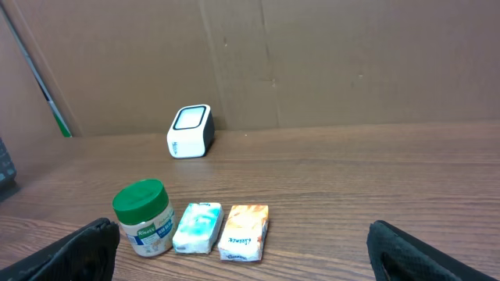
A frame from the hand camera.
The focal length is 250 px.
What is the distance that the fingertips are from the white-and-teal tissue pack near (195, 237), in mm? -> 255 mm
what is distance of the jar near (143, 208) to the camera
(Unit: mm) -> 306 mm
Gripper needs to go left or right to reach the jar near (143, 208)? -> left
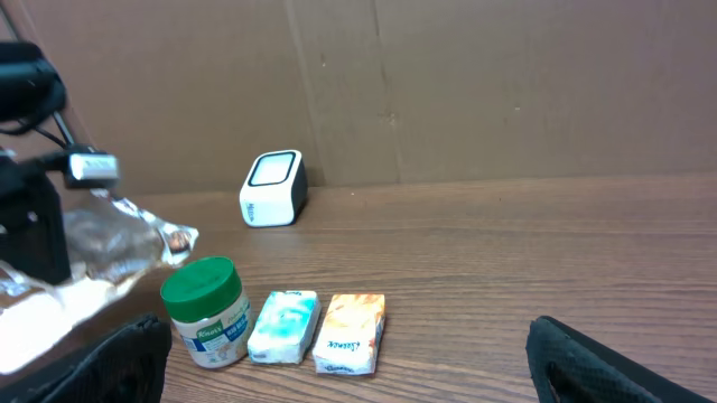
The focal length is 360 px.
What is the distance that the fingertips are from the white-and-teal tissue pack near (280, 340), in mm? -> 255 mm
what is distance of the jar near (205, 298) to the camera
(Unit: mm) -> 306 mm
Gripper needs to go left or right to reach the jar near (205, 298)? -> left
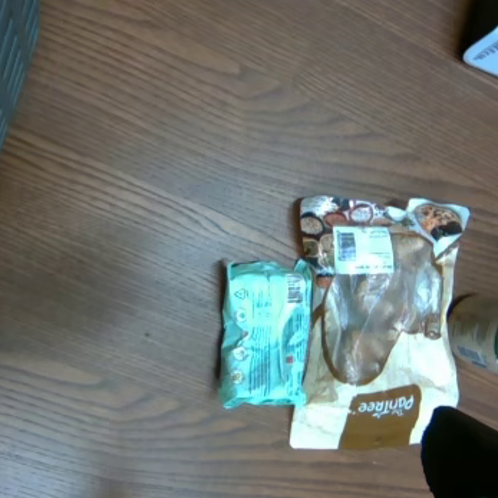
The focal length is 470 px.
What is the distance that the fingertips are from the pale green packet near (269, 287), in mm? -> 292 mm
